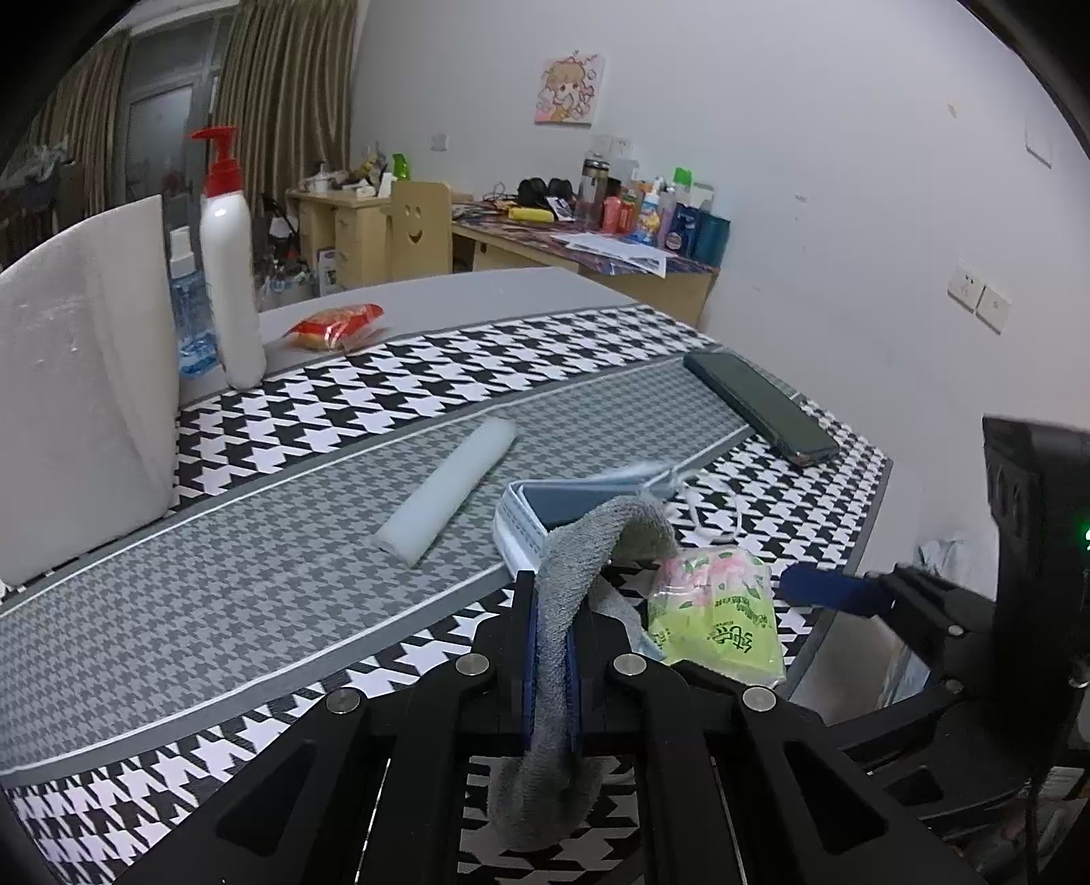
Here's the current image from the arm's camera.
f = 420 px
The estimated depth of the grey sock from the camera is 10.1cm.
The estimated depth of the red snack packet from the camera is 29.5cm.
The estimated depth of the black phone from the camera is 32.2cm.
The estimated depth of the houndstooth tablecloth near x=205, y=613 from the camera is 12.9cm.
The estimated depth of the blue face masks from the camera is 17.1cm.
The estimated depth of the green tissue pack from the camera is 14.2cm.
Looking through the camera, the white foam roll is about 19.8cm away.
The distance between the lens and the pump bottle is 18.9cm.
